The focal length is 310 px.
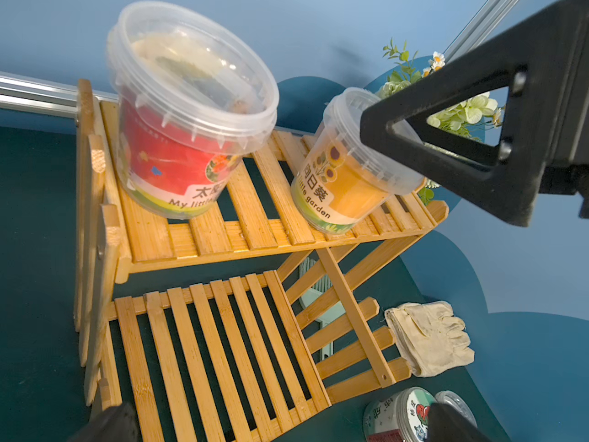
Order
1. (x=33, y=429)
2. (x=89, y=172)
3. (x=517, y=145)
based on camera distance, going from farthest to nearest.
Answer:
(x=33, y=429) > (x=89, y=172) > (x=517, y=145)

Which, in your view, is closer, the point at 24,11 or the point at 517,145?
the point at 517,145

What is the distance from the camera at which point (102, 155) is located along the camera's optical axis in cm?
13.7

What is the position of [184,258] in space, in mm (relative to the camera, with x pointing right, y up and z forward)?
(-55, -18, 151)

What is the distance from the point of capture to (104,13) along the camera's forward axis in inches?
15.08

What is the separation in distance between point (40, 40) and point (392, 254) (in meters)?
0.487

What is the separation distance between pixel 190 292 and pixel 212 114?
1.132 ft

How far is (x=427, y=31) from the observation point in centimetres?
64.7

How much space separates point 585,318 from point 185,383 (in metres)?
0.673

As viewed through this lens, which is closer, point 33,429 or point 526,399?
point 33,429

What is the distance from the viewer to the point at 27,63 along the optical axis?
1.265 ft

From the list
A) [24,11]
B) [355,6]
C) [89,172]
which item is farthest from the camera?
[355,6]

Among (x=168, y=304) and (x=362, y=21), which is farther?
(x=362, y=21)

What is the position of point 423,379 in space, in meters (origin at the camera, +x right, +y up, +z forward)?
(0.237, -0.276, 0.570)

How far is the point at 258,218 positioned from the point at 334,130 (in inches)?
2.54

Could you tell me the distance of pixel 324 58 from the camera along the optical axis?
587 millimetres

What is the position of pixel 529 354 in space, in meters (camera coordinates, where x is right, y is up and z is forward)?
(0.462, -0.247, 0.620)

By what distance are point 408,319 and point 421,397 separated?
0.670ft

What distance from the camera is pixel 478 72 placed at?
0.120 meters

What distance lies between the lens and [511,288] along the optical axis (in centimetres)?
63.8

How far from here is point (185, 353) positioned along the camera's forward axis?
360mm

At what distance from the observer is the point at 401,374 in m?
0.340

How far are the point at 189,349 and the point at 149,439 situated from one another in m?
0.093
